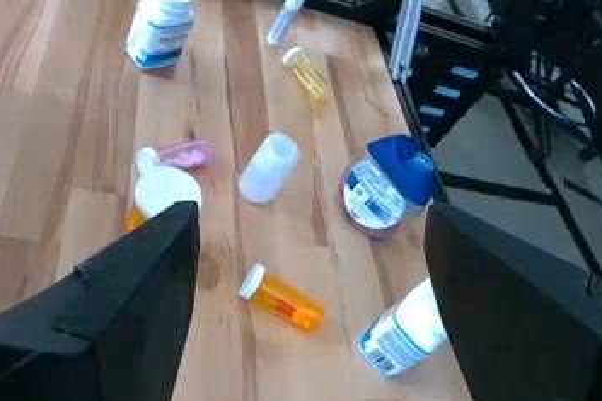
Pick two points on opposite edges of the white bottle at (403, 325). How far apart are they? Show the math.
Real span ≈ 3.9 cm
Opposite edges: (390, 309), (426, 354)
Span in the image = √((426 - 390)² + (354 - 309)²) = 58 px
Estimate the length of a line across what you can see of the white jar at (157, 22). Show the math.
Real span ≈ 5.2 cm
Opposite edges: (134, 14), (187, 33)
Span in the image = √((187 - 134)² + (33 - 14)²) = 56 px
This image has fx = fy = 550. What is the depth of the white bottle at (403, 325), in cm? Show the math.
Depth = focal length × real span / span in the image = 550 × 3.9 / 58 = 37.0 cm
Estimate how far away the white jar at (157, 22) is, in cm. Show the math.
Depth = focal length × real span / span in the image = 550 × 5.2 / 56 = 51.1 cm
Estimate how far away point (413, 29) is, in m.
0.725
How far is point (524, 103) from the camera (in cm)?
261.2
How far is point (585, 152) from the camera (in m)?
2.599
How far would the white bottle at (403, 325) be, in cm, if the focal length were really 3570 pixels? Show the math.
Depth = focal length × real span / span in the image = 3570 × 3.9 / 58 = 240.1 cm
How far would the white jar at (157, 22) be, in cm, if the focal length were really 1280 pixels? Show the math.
Depth = focal length × real span / span in the image = 1280 × 5.2 / 56 = 118.9 cm
